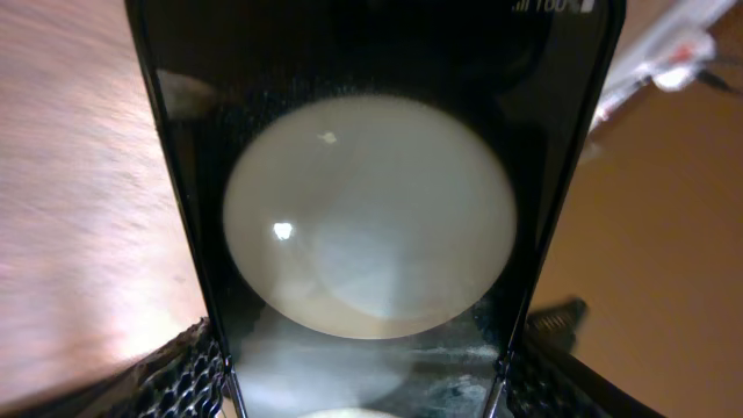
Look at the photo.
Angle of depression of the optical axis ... 21°
